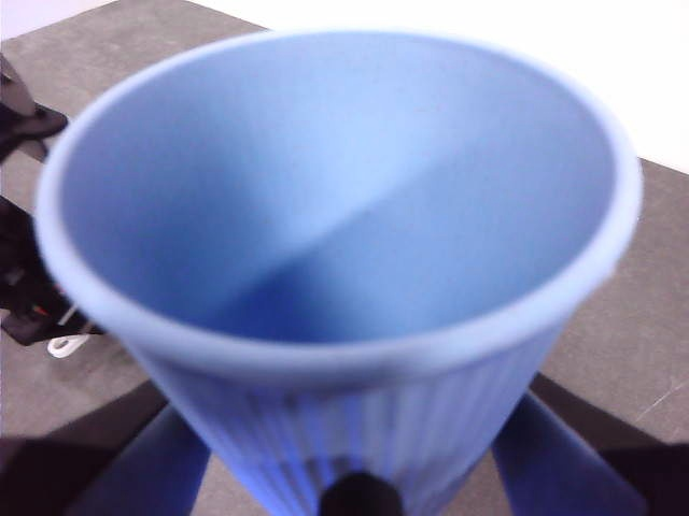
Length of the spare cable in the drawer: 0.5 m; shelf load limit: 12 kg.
What's the z-distance of the point at (x=383, y=103) from the camera in mm? No need to be exact. Answer: about 105 millimetres
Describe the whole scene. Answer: A blue cup with a ribbed outside fills most of the view, with its open top facing the camera and dark gripper parts on either side near the bottom. Behind it is a grey surface with a bright white area beyond. Some dark mechanical-looking parts are at the left edge.
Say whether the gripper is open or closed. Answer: Open, around the cup
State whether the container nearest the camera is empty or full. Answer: Empty
Is it the cup seen at (x=345, y=247) or the point at (x=636, y=162) that's farther from the camera? Answer: the cup seen at (x=345, y=247)
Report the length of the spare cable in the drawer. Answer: The spare cable in the drawer is 0.5 m long.
